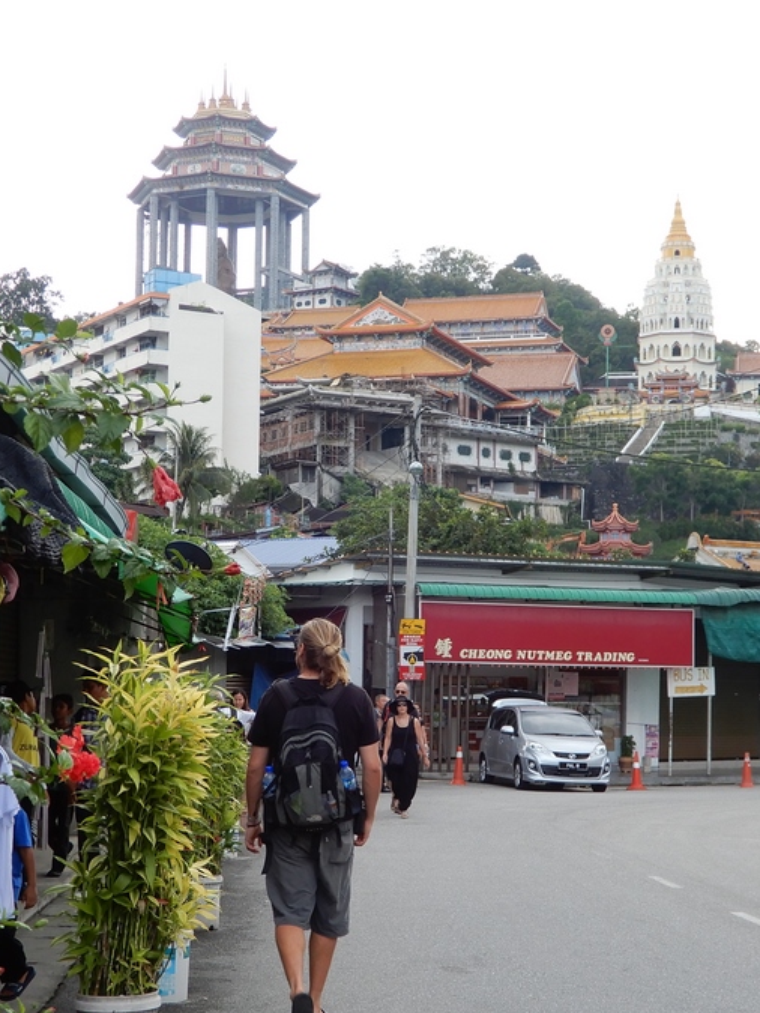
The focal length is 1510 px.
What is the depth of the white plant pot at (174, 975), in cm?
777.7
